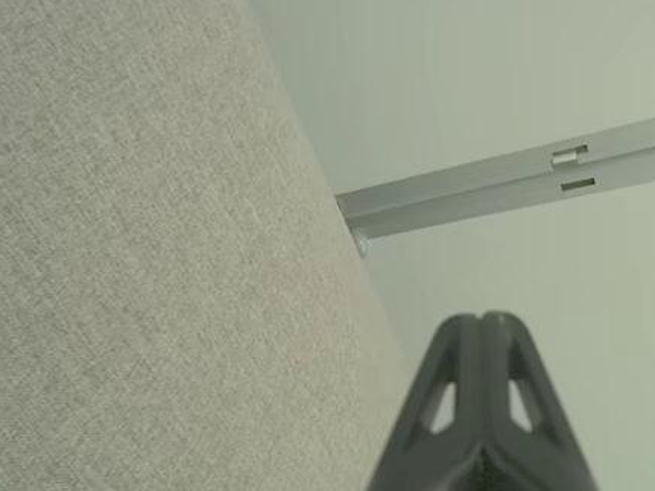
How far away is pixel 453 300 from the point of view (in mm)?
849

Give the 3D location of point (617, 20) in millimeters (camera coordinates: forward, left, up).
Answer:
(649, -262, 205)

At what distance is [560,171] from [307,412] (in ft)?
1.602

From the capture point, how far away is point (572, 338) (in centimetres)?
83.5

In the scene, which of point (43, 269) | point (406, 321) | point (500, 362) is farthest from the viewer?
point (406, 321)

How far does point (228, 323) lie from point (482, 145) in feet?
1.630

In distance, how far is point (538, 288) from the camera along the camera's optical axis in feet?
2.671

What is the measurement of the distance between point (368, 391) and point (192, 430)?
168 mm

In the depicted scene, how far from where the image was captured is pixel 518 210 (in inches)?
30.49

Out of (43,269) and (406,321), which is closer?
(43,269)

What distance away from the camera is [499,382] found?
3.35 inches

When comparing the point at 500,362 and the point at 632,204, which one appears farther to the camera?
the point at 632,204

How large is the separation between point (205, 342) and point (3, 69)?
11.1 centimetres

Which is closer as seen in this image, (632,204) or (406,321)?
(632,204)

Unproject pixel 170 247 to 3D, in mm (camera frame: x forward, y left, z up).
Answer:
(278, 54, -1)

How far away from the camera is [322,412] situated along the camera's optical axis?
1.176 feet

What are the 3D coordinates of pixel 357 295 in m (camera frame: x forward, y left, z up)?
(0.442, -0.019, -0.030)

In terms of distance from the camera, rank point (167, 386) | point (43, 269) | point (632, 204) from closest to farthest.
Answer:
1. point (43, 269)
2. point (167, 386)
3. point (632, 204)

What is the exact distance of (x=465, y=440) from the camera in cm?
7.8

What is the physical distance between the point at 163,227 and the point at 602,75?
0.531 m

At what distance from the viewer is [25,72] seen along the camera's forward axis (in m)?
0.236

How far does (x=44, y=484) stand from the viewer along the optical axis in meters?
0.207

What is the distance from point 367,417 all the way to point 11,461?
234mm
